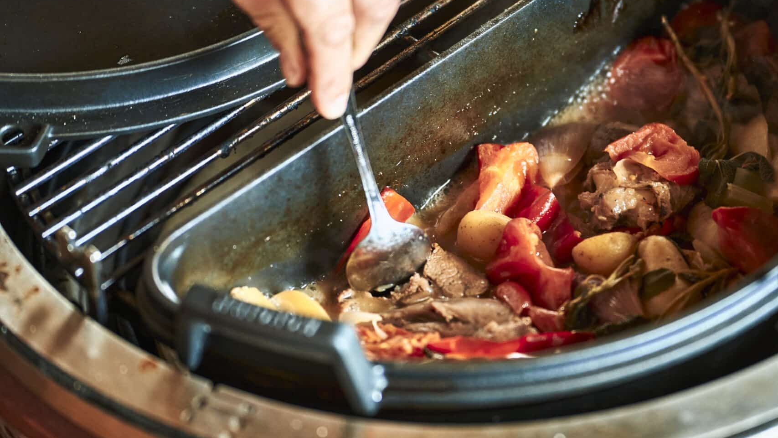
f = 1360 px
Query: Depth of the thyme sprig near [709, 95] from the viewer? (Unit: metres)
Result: roughly 0.823 m
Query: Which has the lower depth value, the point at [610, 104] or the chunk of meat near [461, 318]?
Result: the chunk of meat near [461, 318]
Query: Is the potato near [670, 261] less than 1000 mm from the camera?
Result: yes
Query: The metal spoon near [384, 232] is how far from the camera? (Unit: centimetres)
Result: roughly 74.1 cm
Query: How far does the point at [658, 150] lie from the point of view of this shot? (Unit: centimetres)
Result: roughly 77.6 cm
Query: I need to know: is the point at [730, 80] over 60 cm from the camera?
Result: yes
